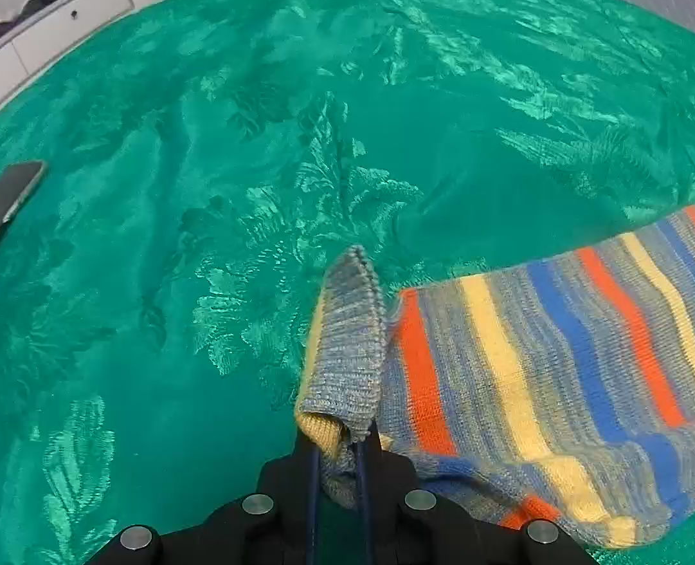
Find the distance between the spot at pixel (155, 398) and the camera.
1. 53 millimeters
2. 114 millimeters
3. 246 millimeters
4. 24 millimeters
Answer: 2.
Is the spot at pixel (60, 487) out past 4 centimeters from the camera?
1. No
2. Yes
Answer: 2.
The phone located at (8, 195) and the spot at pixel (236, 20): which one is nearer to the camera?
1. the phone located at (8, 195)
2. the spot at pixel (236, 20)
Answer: 1.
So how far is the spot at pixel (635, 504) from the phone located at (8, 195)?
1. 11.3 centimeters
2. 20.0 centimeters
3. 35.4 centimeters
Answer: 3.
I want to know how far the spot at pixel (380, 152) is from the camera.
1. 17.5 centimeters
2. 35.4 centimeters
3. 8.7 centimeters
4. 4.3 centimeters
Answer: 1.
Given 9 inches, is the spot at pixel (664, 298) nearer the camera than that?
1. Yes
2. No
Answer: 1.
